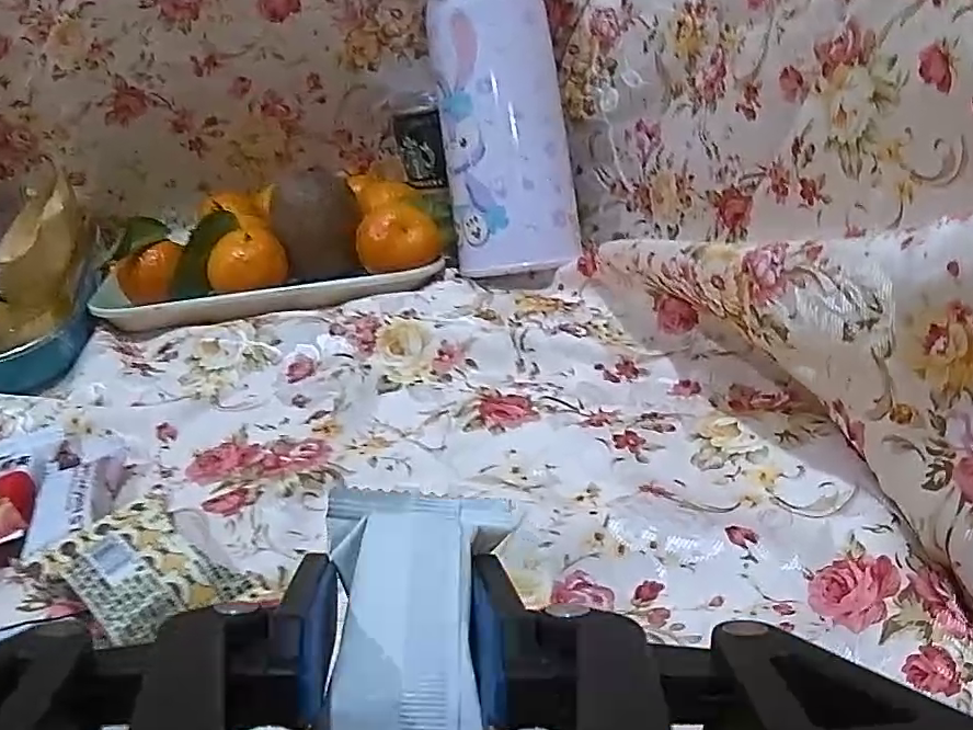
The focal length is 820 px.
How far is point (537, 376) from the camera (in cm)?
32.3
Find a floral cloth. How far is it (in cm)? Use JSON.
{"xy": [892, 365], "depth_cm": 19.2}
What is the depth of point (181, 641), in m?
0.09
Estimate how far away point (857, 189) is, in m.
0.24
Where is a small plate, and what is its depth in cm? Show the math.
Position in the image: (107, 306)
Edges: (89, 305), (409, 290)
Span in pixels = √((409 - 89)² + (305 - 290)²) = 320 px
Real span ≈ 16.8 cm
Distance = focal length · real span / span in pixels = 820 · 16.8 / 320 = 43.0 cm
